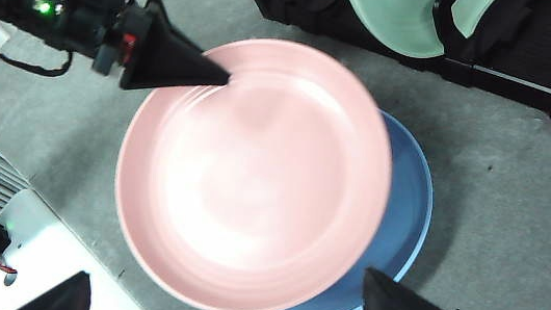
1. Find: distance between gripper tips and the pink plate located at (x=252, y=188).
23cm from the fingertips.
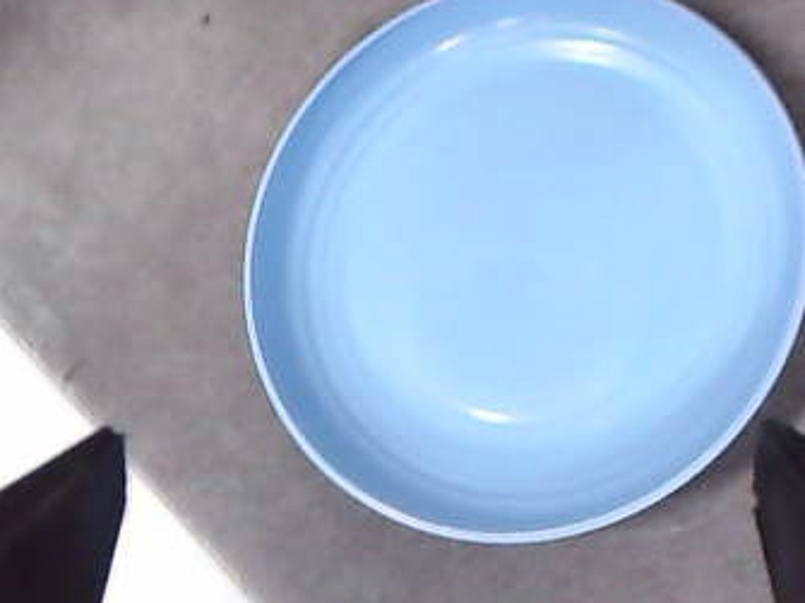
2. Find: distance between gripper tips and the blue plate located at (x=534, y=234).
26cm from the fingertips.
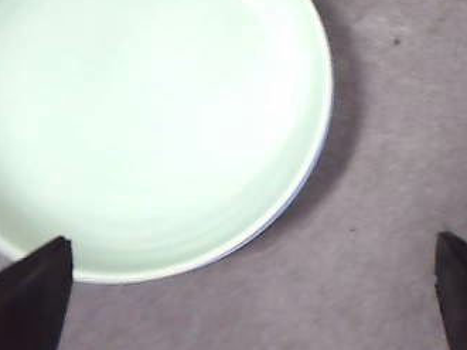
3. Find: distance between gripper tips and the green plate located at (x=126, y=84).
24cm from the fingertips.
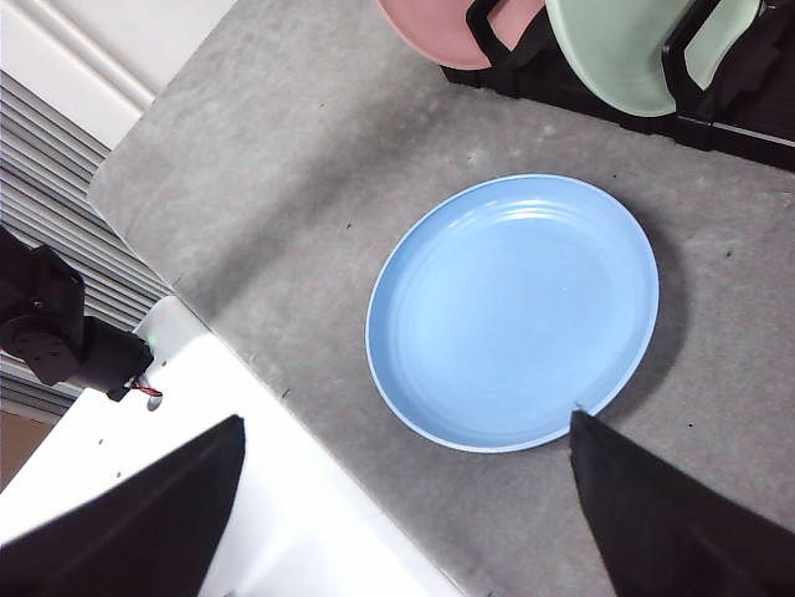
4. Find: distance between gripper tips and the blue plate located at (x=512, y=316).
27cm from the fingertips.
